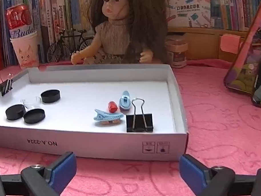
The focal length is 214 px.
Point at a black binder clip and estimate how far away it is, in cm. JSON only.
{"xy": [140, 121], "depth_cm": 26.2}
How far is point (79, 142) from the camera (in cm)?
20.9
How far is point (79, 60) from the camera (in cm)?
45.2
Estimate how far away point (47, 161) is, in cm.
21.2
